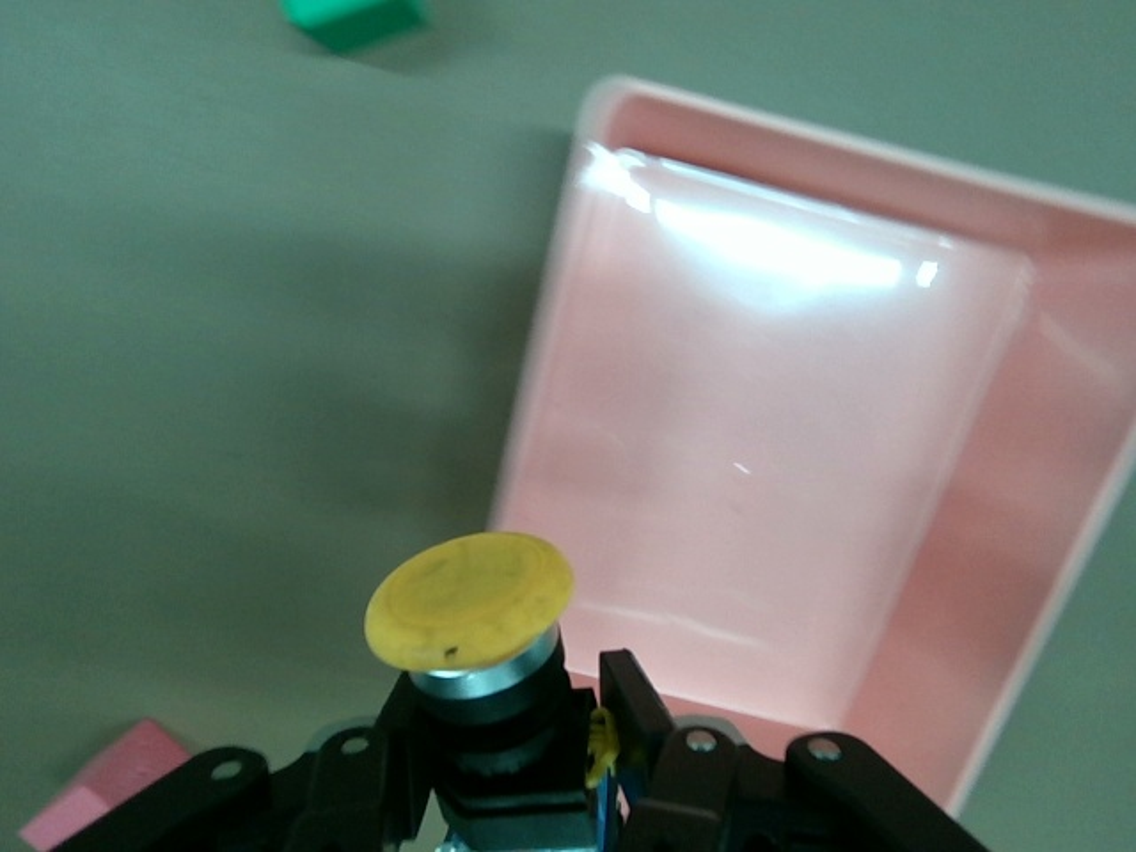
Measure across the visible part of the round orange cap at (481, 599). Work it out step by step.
Actual size ~ 3.9 cm
Endpoints: (365, 629), (573, 577)
Size in pixels = sqrt((573 - 365)**2 + (629 - 577)**2) = 214 px
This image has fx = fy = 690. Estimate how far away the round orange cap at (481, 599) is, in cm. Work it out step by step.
Depth = focal length * actual size / size in pixels = 690 * 3.9 / 214 = 12.6 cm
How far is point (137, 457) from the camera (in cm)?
40.1
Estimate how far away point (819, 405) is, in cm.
37.5
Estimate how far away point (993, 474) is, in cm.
34.5
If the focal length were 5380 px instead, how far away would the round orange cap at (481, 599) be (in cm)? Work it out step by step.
Depth = focal length * actual size / size in pixels = 5380 * 3.9 / 214 = 98.0 cm
